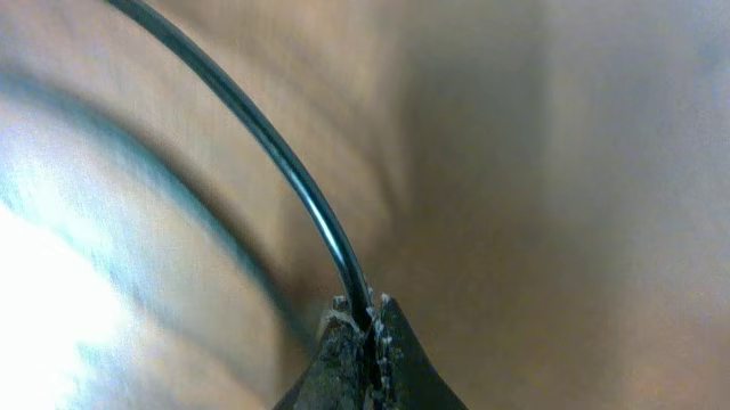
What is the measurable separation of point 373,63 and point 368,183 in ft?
0.137

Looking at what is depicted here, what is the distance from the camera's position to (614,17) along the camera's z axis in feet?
0.540

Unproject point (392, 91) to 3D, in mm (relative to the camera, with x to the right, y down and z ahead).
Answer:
(11, -39, 131)

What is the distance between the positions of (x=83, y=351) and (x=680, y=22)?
0.913 feet

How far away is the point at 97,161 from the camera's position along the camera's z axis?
4.01 inches

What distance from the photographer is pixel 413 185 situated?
0.135 metres

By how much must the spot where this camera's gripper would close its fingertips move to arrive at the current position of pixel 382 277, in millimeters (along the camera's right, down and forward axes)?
(8, -8, 38)

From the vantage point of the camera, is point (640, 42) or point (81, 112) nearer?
point (81, 112)

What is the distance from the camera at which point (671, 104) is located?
18.0cm

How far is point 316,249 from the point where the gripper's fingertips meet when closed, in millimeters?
38

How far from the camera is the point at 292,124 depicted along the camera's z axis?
0.119m

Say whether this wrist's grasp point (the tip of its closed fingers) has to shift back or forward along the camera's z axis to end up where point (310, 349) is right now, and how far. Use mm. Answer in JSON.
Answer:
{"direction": "forward", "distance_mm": 30}

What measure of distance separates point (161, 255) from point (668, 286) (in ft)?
0.757

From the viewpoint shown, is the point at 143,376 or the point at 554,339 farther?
the point at 554,339

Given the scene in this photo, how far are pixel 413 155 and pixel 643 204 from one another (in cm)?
12.7

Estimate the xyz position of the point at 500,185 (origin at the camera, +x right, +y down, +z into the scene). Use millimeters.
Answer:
(56, -7, 148)

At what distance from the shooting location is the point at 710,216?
19.5 centimetres

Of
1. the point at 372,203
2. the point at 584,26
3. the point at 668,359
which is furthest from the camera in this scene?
the point at 668,359

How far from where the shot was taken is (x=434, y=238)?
13.9 cm

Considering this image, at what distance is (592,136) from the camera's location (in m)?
0.164

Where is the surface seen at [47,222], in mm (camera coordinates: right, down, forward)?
(-85, 5, 99)

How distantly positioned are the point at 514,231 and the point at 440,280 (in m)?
0.039

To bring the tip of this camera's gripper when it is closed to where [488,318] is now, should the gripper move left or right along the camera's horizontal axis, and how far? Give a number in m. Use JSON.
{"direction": "right", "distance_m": 0.052}

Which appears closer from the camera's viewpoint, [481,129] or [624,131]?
[481,129]

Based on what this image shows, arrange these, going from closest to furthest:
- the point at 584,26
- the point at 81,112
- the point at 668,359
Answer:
the point at 81,112 → the point at 584,26 → the point at 668,359

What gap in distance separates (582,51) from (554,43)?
0.016 metres

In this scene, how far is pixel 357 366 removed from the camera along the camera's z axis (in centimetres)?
6.5
